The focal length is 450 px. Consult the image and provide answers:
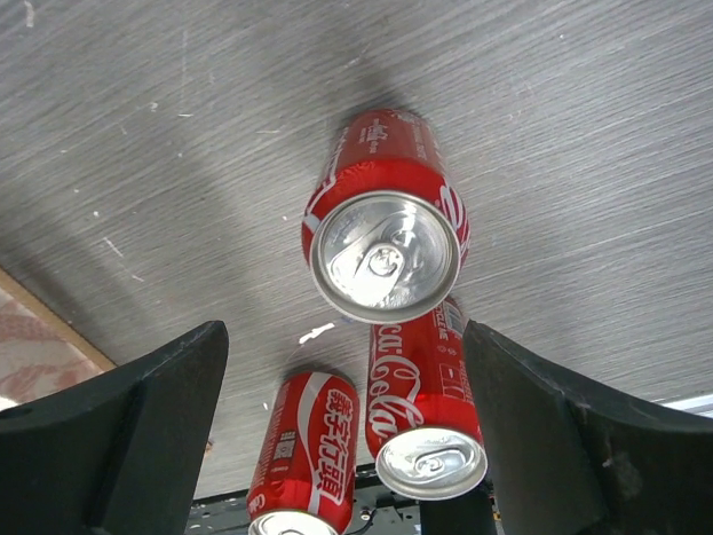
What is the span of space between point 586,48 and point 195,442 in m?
0.245

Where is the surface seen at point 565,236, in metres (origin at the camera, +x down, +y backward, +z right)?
(-0.019, -0.275, 0.128)

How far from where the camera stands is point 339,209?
0.154 metres

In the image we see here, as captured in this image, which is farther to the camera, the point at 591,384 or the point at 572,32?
the point at 572,32

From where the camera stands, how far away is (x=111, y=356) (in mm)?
352

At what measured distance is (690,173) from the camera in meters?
0.252

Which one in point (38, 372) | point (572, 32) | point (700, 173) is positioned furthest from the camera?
point (38, 372)

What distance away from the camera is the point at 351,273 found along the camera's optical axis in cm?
16.5

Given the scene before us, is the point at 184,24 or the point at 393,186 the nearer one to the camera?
the point at 393,186

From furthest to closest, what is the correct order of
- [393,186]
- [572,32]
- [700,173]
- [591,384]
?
1. [700,173]
2. [572,32]
3. [393,186]
4. [591,384]

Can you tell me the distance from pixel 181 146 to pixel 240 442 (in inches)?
10.36

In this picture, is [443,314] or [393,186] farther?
[443,314]

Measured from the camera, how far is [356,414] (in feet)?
1.084

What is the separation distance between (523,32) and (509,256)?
126 mm

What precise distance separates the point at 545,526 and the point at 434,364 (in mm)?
146

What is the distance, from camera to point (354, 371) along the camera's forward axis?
34.3cm

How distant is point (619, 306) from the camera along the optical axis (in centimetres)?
29.9

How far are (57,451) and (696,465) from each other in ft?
0.269

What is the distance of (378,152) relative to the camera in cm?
16.7

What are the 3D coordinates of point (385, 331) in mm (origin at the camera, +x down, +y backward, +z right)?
(39, -271, 17)

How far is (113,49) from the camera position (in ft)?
0.778

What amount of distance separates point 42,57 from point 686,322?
425mm

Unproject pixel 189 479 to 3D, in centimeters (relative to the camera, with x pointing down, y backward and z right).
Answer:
(5.4, -11.3, -4.3)
